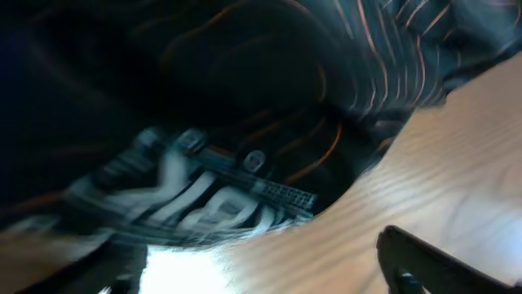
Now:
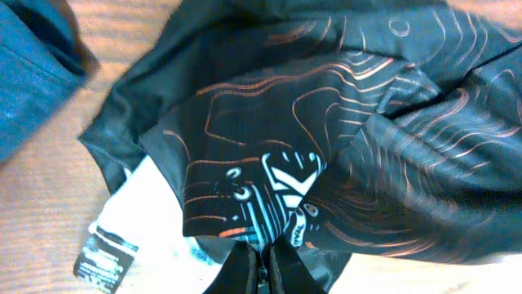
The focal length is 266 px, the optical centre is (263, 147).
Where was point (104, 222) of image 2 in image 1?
out of view
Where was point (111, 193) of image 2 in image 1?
out of view
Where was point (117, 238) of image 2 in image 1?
out of view
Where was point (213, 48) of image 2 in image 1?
out of view
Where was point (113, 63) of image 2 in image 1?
out of view
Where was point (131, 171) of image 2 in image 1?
out of view
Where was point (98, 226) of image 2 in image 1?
out of view
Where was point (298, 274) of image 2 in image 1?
on the gripper
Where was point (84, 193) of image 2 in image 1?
out of view
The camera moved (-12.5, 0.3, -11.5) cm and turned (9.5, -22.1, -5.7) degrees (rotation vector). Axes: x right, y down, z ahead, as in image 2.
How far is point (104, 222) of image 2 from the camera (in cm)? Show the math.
In image 1: out of view, so can't triangulate
Depth ≈ 17.2 cm
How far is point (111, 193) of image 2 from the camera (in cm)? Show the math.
In image 1: out of view, so can't triangulate
Depth ≈ 17.8 cm
